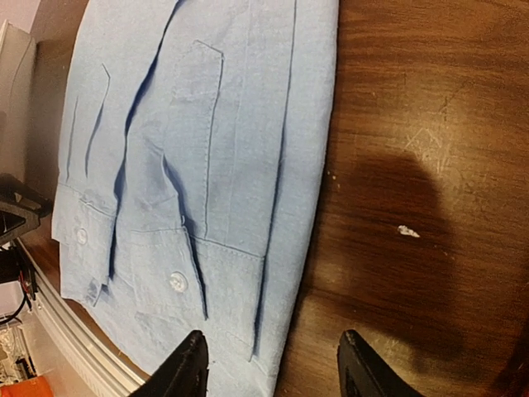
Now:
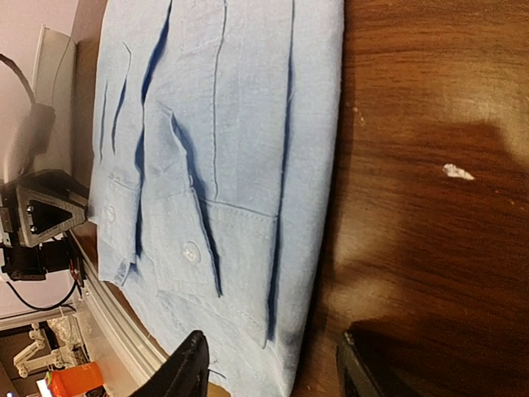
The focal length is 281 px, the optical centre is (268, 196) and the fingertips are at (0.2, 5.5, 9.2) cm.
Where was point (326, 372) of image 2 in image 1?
[302, 377]
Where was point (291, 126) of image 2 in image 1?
[280, 185]
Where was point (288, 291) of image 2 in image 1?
[273, 315]
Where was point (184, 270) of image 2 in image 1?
[169, 296]
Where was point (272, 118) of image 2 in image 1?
[265, 177]
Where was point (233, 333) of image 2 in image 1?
[215, 350]
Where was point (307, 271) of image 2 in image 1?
[290, 301]
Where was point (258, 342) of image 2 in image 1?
[245, 356]
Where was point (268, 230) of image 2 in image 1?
[256, 267]
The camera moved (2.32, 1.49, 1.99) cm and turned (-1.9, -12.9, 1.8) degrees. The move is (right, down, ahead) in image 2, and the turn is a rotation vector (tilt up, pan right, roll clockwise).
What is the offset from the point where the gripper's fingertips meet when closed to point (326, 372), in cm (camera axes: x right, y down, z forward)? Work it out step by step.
In image 1: (302, 377)
Lens distortion: noticeable, but triangulation still works here
Corrected for the turn = (302, 377) rotated by (1.9, 12.9, -1.8) degrees = (374, 372)
Disparity in x = 374 - 326 = 48 px
Pixels from centre = 374 - 268 = 106 px
Depth = (focal length * move right - pixels from centre * move ahead) / disparity = (281 * 2.32 - 106 * 1.99) / 48 = (651.92 - 210.94) / 48 = 440.98 / 48 = 9.2 cm
Right of the camera: about 2.2 cm
Down from the camera: about 6.8 cm
From the fingertips = (right, down, depth) - fingertips = (2.2, 6.8, 9.2) - (0.2, 5.5, 9.2) = (2.0, 1.3, 0.0) cm
Is that point where the fingertips would close? maybe
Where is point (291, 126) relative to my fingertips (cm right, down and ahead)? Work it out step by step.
In image 1: (280, 185)
Lens distortion: small
Corrected for the turn = (280, 185) rotated by (1.9, 12.9, -1.8) degrees = (345, 174)
Disparity in x = 345 - 291 = 54 px
Pixels from centre = 345 - 268 = 77 px
Depth = (focal length * move right - pixels from centre * move ahead) / disparity = (281 * 2.32 - 77 * 1.99) / 54 = (651.92 - 153.23) / 54 = 498.69 / 54 = 9.2 cm
Right of the camera = (x - centre x) * depth / focal length = (291 - 268) * 9.2 / 281 = 0.8 cm
Down from the camera = (y - centre y) * depth / focal length = (126 - 196) * 9.2 / 281 = -2.3 cm
From the fingertips = (right, down, depth) - fingertips = (0.8, -2.3, 9.2) - (0.2, 5.5, 9.2) = (0.6, -7.8, 0.0) cm
Is that point where the fingertips would close? no
